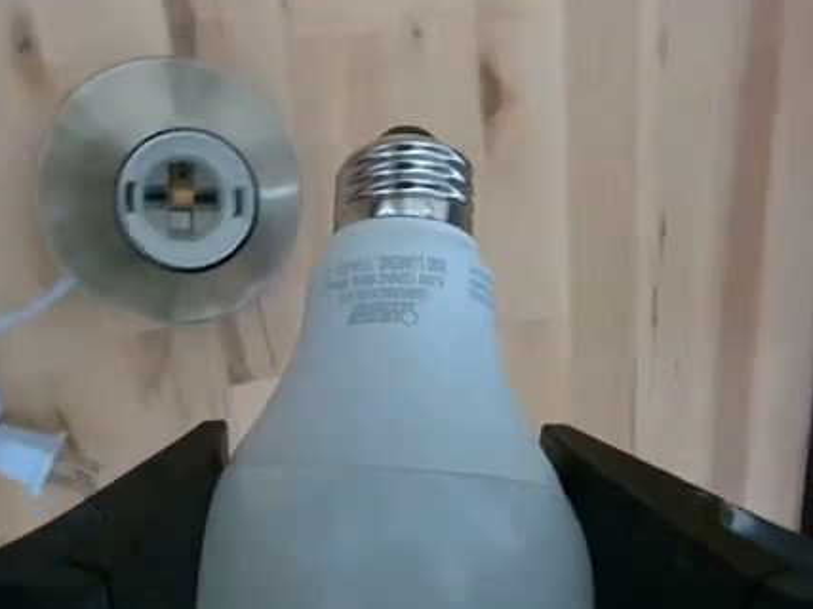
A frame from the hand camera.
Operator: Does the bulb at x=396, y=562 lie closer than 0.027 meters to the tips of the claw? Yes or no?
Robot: No.
